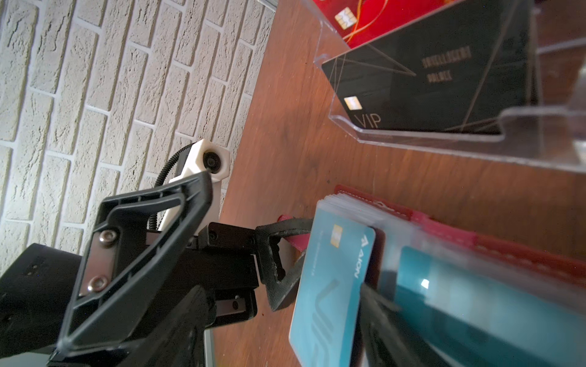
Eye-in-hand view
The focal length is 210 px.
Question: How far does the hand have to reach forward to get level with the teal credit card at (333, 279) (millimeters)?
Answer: 15mm

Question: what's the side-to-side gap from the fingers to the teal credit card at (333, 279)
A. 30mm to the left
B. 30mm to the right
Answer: B. 30mm to the right

